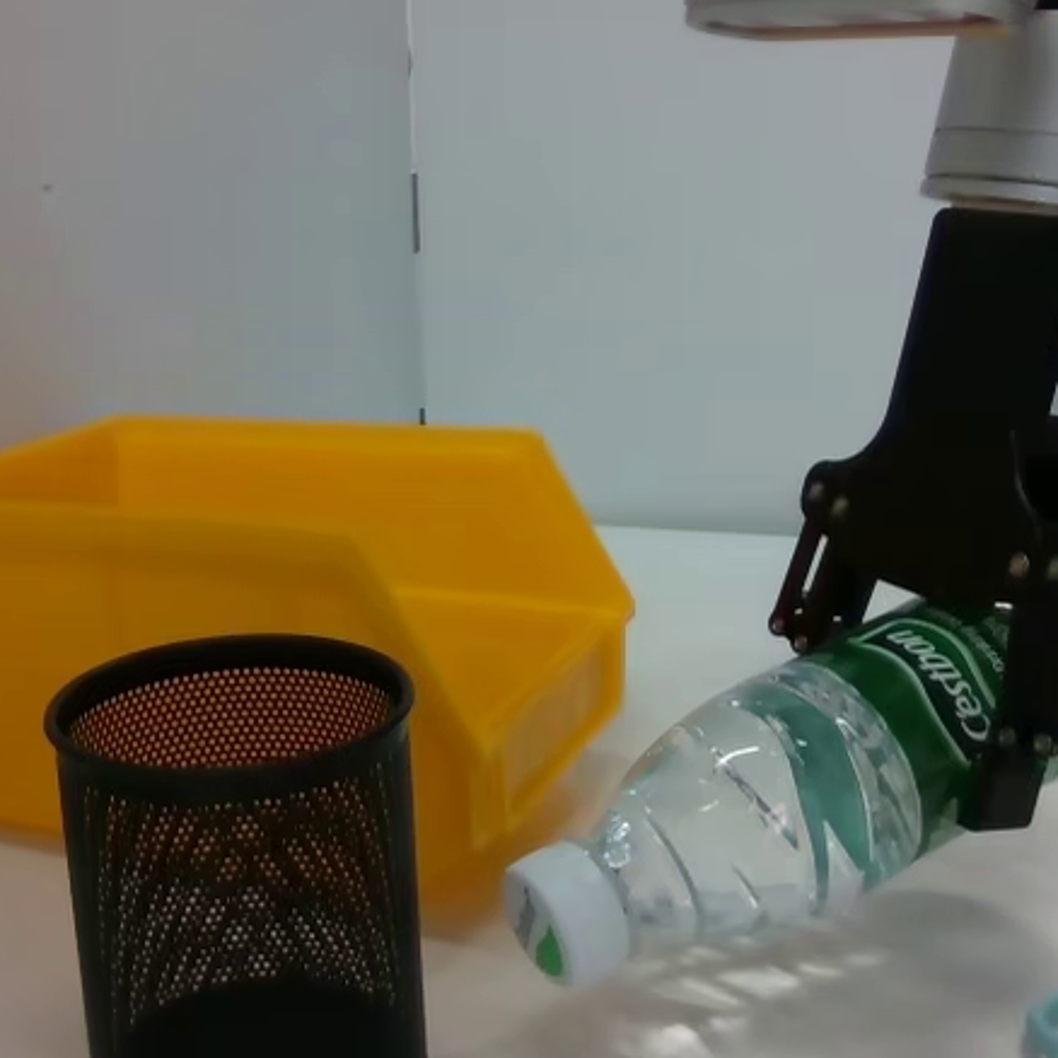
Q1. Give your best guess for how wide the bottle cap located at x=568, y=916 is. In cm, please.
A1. roughly 2.5 centimetres

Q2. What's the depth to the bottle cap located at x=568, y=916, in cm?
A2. roughly 32.3 centimetres

